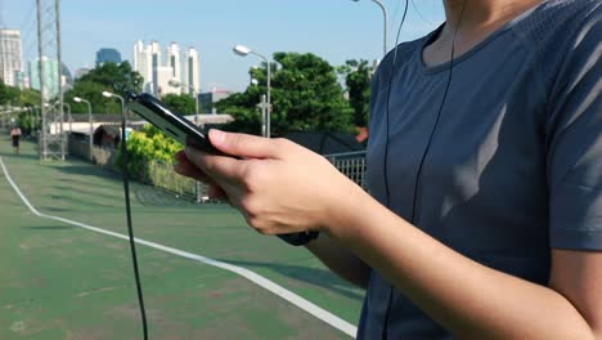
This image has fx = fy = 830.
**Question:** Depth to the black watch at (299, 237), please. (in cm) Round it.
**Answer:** 87 cm

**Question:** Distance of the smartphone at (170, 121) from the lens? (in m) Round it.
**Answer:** 0.86 m

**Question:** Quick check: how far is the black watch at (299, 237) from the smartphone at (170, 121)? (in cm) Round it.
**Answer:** 18 cm

